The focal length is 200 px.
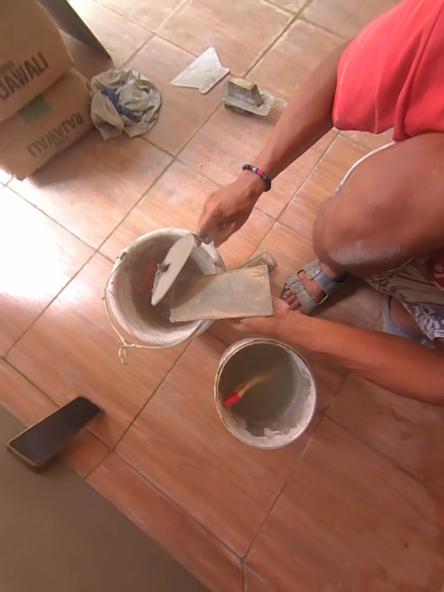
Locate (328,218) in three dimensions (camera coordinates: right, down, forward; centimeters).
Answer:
(12.5, -9.0, 23.4)

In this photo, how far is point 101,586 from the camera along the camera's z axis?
29.7cm

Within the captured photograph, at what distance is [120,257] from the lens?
43.2cm

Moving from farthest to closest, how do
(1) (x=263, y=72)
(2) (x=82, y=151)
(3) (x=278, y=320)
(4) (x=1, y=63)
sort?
1. (1) (x=263, y=72)
2. (2) (x=82, y=151)
3. (4) (x=1, y=63)
4. (3) (x=278, y=320)

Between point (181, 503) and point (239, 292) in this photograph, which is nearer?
point (239, 292)

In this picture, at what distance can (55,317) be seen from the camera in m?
0.555

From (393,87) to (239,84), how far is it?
604mm

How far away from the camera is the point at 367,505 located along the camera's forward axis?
18.21 inches

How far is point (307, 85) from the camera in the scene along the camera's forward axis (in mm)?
298

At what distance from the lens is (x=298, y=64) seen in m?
0.717

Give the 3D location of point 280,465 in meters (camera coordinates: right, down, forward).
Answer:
(0.146, 0.423, 0.499)

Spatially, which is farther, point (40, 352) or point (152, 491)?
point (40, 352)

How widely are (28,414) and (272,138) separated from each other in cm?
73.4

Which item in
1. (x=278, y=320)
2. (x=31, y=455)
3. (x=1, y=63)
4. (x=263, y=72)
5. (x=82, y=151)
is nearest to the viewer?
(x=278, y=320)

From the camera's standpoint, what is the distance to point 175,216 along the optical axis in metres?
0.621

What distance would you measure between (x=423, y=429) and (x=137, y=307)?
2.500ft

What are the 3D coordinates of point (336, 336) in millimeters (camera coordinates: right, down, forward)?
(169, 60, 295)

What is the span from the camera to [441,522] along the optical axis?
461mm

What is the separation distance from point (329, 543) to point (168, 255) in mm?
738

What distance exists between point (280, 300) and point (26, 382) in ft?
2.138

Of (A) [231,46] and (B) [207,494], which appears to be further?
(A) [231,46]

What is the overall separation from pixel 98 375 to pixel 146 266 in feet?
1.052

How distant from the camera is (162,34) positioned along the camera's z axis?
0.735 metres
